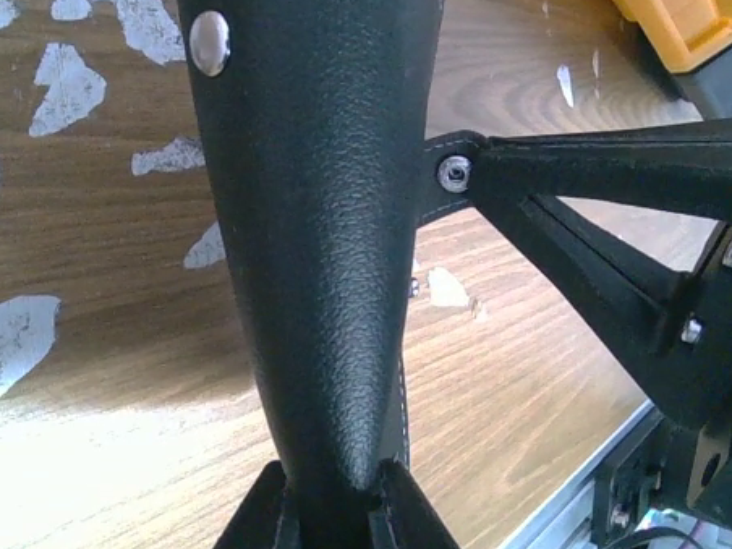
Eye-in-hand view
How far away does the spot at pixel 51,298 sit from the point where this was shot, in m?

0.121 meters

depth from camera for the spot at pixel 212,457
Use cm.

15.8 centimeters

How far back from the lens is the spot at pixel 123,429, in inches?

5.4 inches

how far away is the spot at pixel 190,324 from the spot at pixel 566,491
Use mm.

282 millimeters

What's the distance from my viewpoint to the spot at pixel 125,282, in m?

0.133 meters

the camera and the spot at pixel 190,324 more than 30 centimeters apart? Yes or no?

No

